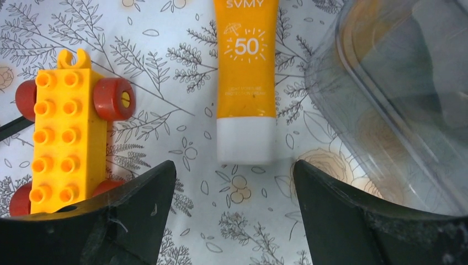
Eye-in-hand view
**If a caption for this image read 'the orange sunscreen tube is on the left, the orange brick car is on the right', would the caption contain an error?
A. yes
B. no**
A. yes

**Which way should the camera turn, left or right, for the orange brick car to still be visible after whatever is at the centre of the current view has left the frame?
A. right
B. left**
B. left

**If you crop this photo a little at a time from the bottom edge, which of the orange brick car or the orange sunscreen tube gets cut off first?
A. the orange sunscreen tube
B. the orange brick car**
B. the orange brick car

**Ranked by vertical place in the image, with rank 1 nearest the top edge, which of the orange brick car or the orange sunscreen tube has the lower-numbered rank?
A. the orange brick car
B. the orange sunscreen tube**
B. the orange sunscreen tube

